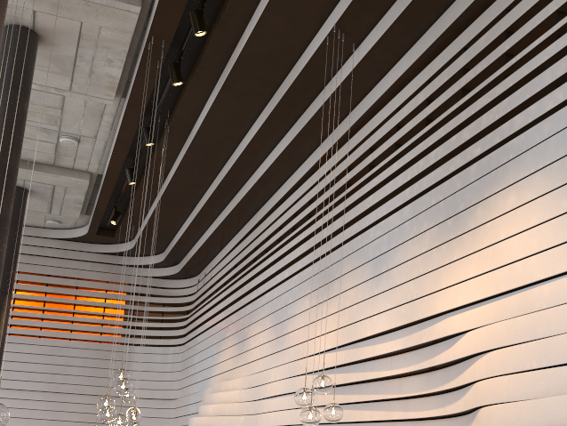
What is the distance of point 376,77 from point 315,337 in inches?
108

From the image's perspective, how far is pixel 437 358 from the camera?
19.4 ft

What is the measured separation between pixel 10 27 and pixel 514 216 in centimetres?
585

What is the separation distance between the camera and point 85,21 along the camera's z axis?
8.35 meters

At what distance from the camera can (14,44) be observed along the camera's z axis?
8.43 m

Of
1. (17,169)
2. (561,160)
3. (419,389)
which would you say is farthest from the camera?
(17,169)

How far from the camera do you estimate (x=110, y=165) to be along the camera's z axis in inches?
472

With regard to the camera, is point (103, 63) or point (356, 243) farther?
point (103, 63)

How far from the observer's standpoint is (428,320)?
19.8ft

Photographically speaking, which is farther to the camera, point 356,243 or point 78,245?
point 78,245

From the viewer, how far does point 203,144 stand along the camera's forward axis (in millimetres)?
10496

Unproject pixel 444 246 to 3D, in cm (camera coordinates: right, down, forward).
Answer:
(122, 26, 591)

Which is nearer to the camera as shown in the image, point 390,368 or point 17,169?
point 390,368

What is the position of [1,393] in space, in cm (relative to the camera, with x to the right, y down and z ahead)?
(-555, 355, 1530)

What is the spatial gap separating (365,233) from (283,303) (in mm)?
2418

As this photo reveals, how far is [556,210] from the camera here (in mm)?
4678

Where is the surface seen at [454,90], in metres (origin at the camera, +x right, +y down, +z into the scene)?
(1.37, -0.98, 6.37)

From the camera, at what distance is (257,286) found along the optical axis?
11.0 metres

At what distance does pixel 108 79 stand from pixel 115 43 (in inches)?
34.7

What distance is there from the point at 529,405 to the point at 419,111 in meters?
3.35

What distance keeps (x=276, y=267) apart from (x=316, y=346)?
6.75ft

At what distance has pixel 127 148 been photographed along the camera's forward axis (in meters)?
11.3

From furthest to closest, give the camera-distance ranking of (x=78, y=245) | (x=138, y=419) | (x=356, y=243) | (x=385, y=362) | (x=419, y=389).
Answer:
(x=78, y=245)
(x=138, y=419)
(x=356, y=243)
(x=385, y=362)
(x=419, y=389)
